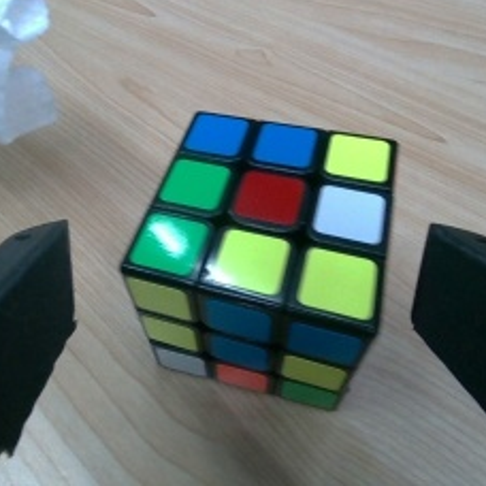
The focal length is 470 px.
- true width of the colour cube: 0.054 m.
